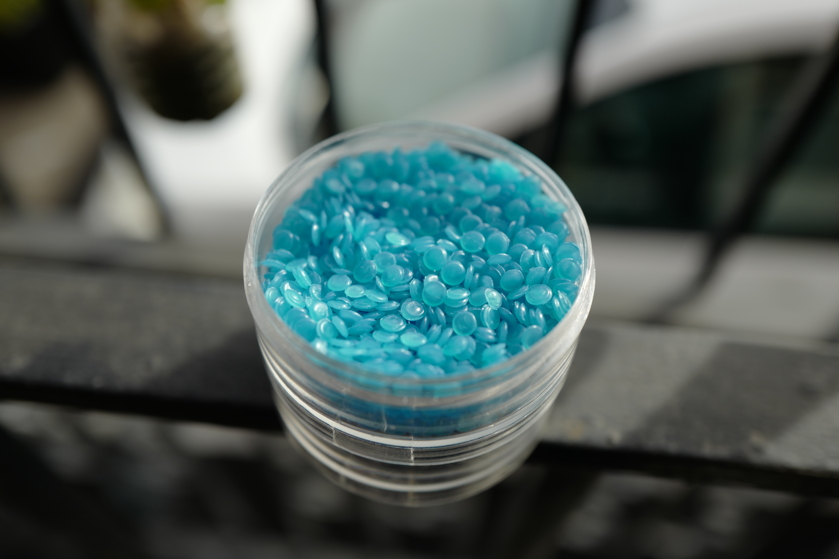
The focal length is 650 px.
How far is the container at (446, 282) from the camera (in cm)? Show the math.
Edge pixels: (417, 122), (417, 505)
Real size ≈ 7.7 cm
Apparent size = 505 − 122 = 383 px
Distance from the camera = focal length × real size / apparent size = 650 × 7.7 / 383 = 13.1 cm
